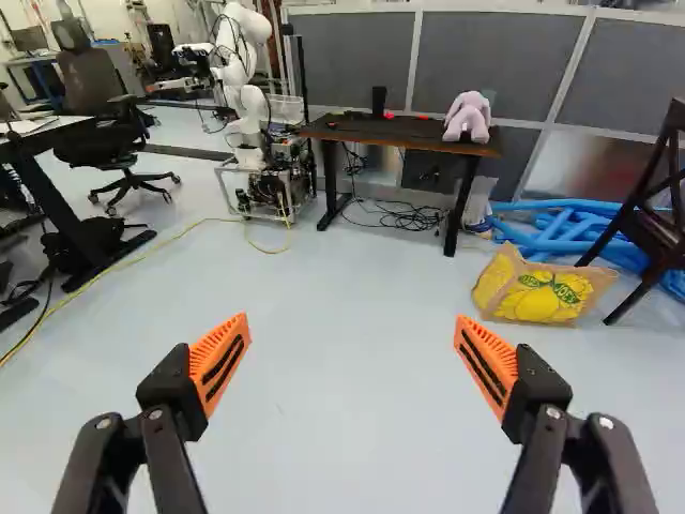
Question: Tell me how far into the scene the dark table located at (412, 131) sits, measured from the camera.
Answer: 1.416 metres

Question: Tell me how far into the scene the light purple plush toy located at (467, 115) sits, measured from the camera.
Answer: 1.174 metres

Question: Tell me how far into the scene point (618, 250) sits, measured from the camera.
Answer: 1.492 metres

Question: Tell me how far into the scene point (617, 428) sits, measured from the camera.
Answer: 0.095 metres

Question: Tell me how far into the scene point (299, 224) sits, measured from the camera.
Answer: 1.874 metres

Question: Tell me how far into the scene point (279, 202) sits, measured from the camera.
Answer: 1.736 metres

